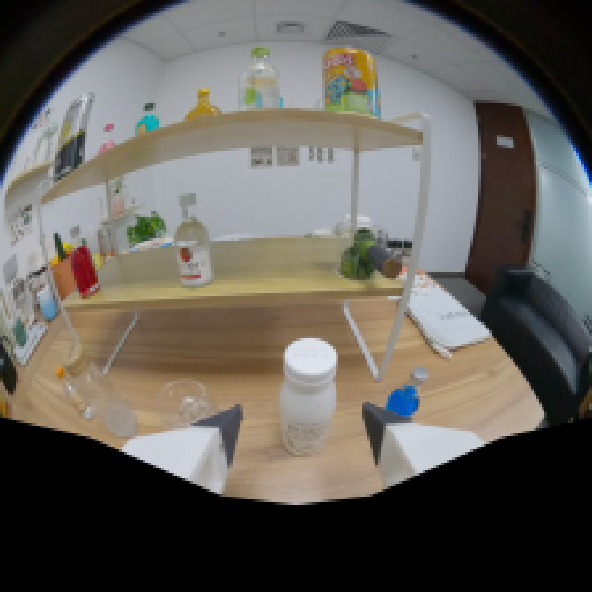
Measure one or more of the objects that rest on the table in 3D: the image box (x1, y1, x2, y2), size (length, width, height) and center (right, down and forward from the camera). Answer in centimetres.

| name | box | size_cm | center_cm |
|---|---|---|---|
| white plastic bottle | [280, 338, 338, 455] | [4.4, 4.1, 15.3] | [0.9, 11.1, 19.5] |

